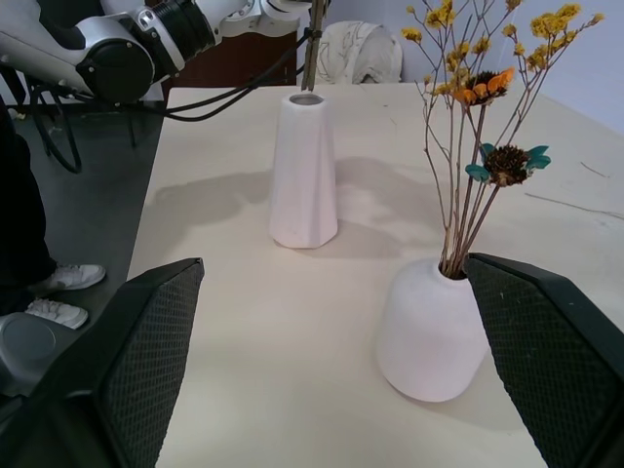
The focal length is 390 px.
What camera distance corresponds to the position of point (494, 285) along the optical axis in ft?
0.289

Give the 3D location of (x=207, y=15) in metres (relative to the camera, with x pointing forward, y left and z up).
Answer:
(0.350, 0.091, 0.204)

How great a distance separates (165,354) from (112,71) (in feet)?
1.062

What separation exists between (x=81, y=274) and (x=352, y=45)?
110.7 cm

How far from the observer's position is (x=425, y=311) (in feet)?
0.748

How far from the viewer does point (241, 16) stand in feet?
1.203

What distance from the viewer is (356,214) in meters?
0.464

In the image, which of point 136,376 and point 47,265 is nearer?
point 136,376

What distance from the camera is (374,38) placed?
1063 millimetres

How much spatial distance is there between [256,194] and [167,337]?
42.7 cm

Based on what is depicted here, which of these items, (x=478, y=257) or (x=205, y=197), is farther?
(x=205, y=197)

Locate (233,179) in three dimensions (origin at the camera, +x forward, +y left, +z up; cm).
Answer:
(51.8, 9.7, 7.2)

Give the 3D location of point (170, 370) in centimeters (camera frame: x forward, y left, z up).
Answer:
(7.7, 2.7, -2.8)

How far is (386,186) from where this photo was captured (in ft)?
1.689

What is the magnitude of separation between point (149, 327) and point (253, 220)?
392 mm

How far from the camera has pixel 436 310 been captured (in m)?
0.225

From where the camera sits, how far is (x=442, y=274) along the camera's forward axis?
231mm

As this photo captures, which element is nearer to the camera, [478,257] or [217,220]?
[478,257]

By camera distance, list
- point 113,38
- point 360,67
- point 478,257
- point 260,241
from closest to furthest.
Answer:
point 478,257 → point 113,38 → point 260,241 → point 360,67

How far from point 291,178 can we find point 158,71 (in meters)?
0.163

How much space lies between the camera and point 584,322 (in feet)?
0.208

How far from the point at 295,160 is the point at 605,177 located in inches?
20.42

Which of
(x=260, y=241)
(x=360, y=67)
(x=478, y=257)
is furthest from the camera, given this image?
(x=360, y=67)
